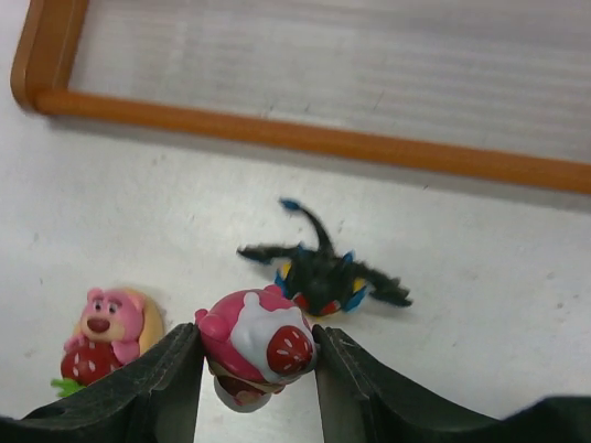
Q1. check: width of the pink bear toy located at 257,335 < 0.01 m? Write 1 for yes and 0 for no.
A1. 0

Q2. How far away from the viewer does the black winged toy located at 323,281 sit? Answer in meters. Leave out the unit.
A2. 0.207

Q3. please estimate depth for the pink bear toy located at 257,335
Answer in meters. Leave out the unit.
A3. 0.126

